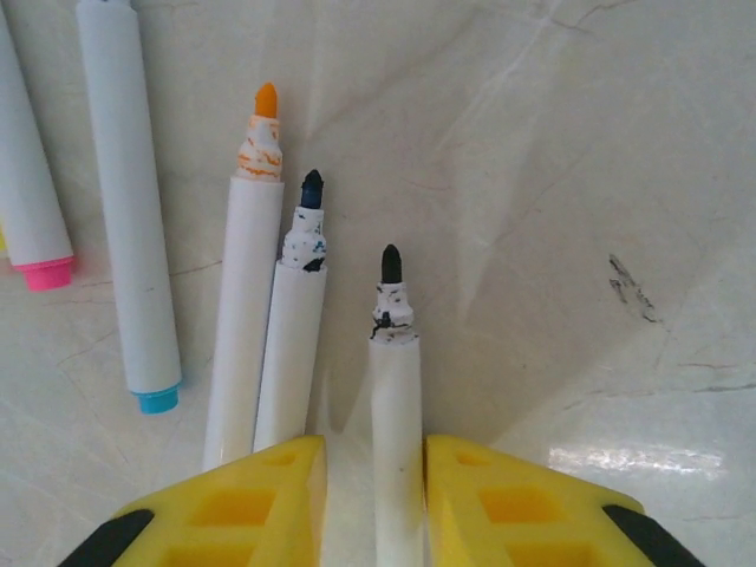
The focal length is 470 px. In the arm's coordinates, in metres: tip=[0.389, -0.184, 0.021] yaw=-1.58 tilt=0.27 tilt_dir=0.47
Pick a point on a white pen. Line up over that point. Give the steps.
White pen: at (395, 341)
Going straight down, the gripper lands at: (375, 460)
Offset right in the picture ≈ 0.005 m
Offset up in the picture ≈ 0.027 m
Picture right, in the arm's axes = (cos(yaw), sin(yaw)) = (cos(-1.58), sin(-1.58)) = (-0.009, -1.000)
Picture up, in the arm's axes = (-sin(yaw), cos(yaw)) = (1.000, -0.009)
Move = offset right · picture right + offset up · picture up = 0.005 · (-0.009, -1.000) + 0.027 · (1.000, -0.009) = (0.027, -0.005) m
Target = tip + move = (0.389, -0.184) + (0.027, -0.005) = (0.416, -0.189) m
Distance to move = √(0.027² + (-0.005)²) = 0.027 m
Already lined up (within 0.02 m)? 0.027 ≥ 0.02, so no
